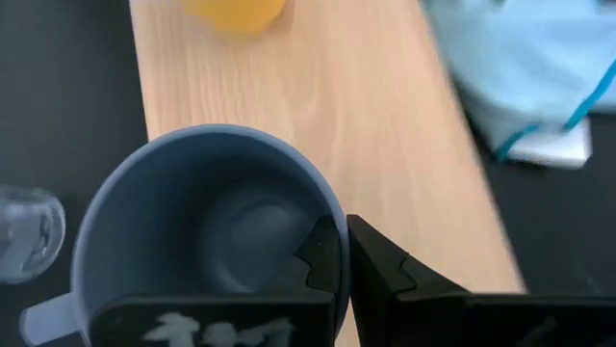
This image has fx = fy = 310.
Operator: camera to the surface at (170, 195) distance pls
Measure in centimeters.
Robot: 12.7
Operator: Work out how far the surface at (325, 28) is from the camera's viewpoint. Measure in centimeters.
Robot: 21.4
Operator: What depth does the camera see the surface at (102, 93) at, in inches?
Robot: 10.3
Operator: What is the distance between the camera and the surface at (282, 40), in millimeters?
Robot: 214
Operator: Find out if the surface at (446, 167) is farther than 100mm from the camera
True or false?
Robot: True
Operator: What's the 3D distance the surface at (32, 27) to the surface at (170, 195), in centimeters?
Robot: 27.9
